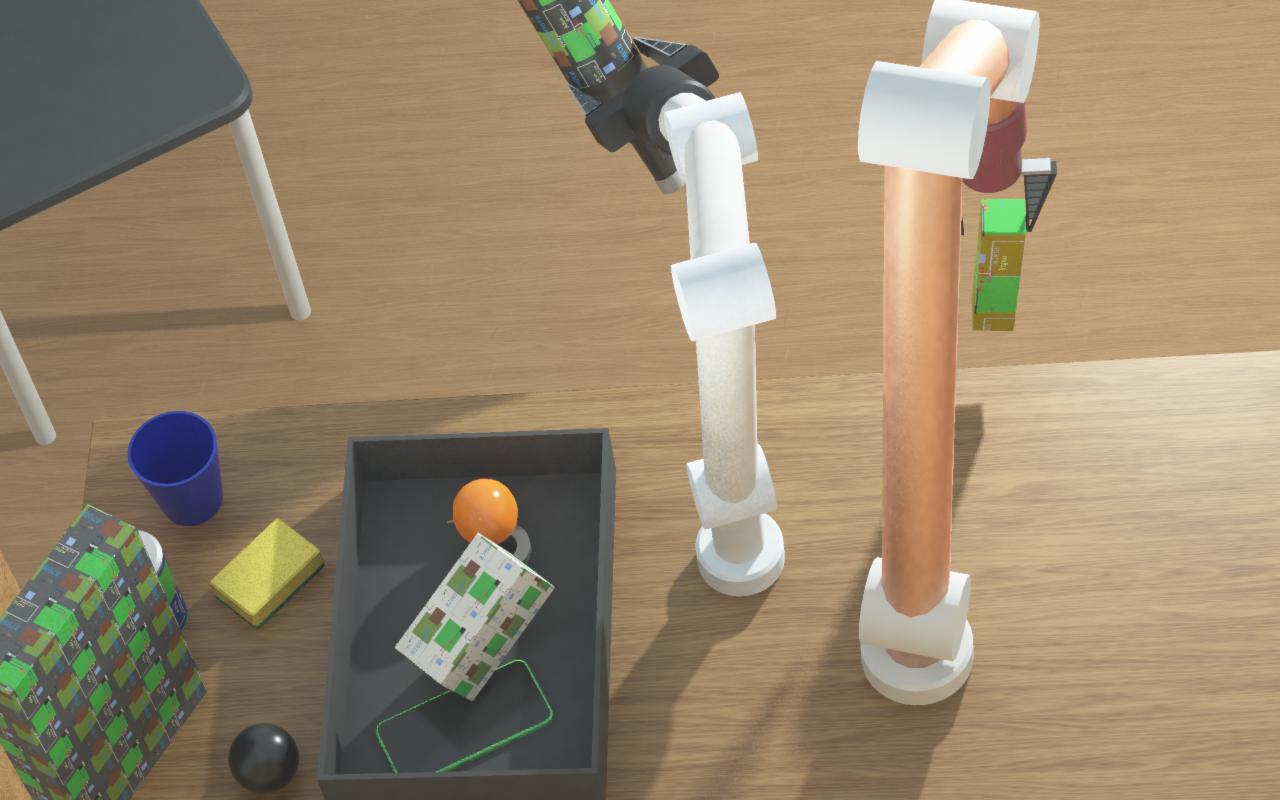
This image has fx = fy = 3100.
- What's farther from the viewpoint: the spot at pixel <1110, 276> or the cup at <179, 466>?
- the spot at pixel <1110, 276>
- From this vantage point, how far off is the box at <998, 264> (cm)? Round it. Say it as you would aloud.
- two hundred ninety-seven centimetres
- how far between the bottle at <598, 62> and the cup at <179, 466>
Report lengths in cm. Round it. Say it as you would aloud.
- fifty-nine centimetres
- Of the two, the bottle at <598, 62> and the spot at pixel <168, 210>, which one is farther back?
- the spot at pixel <168, 210>
- In the actual world, the box at <998, 264> is how far from the spot at pixel <169, 604> (cm)? Round it. Say it as you would aloud.
- eighty-five centimetres
- Looking at this photo, what's the depth of the spot at pixel <169, 604> (cm)? Round it. Say it as you would aloud.
- two hundred eighty-seven centimetres
- Depth estimate for the spot at pixel <589, 485>, please. Report lengths in cm. Round it. Say it as you would aloud.
- three hundred ten centimetres
- What's the range from the camera to the spot at pixel <550, 476> (cm)? Round it. Say it as you would aloud.
- three hundred eleven centimetres
